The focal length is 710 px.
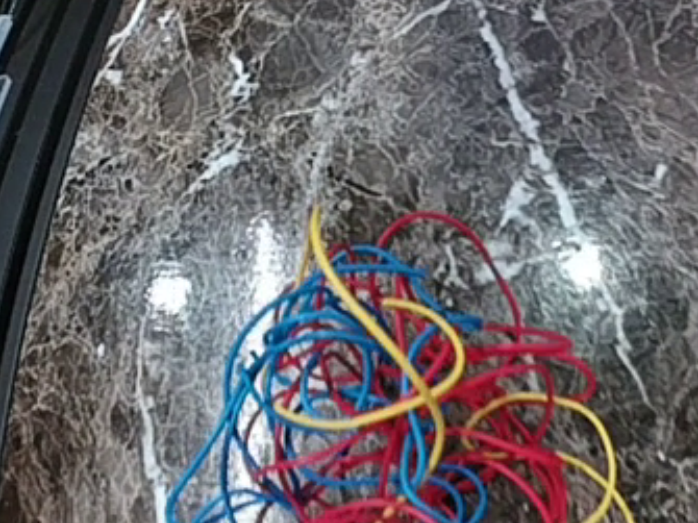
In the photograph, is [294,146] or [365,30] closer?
[294,146]

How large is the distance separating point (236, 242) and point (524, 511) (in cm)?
14.6

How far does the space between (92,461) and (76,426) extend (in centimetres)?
1.7

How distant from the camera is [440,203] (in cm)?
26.3

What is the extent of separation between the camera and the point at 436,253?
10.00 inches

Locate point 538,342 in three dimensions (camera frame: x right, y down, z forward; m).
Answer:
(0.062, 0.027, 0.228)

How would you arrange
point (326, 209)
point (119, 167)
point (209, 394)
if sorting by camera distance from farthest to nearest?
point (119, 167) → point (326, 209) → point (209, 394)

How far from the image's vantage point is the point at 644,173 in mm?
249

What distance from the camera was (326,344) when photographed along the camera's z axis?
23.1cm

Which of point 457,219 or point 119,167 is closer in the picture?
point 457,219

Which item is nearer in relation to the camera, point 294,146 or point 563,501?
point 563,501

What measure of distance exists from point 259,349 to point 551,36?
177 mm

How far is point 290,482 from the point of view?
21.9 centimetres

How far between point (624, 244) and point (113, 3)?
29.5cm

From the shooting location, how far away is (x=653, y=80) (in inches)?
10.47

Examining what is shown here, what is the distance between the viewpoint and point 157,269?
279 millimetres

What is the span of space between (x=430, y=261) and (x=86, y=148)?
17.5cm

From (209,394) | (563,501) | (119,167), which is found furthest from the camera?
(119,167)

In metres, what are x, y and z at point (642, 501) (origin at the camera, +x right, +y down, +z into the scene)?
(0.090, 0.075, 0.200)

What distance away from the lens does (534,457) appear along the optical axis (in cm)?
20.3

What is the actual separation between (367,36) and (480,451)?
0.189 m

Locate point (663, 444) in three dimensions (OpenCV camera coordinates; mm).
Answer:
(99, 58, 206)

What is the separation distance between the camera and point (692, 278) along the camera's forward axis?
22.7 centimetres
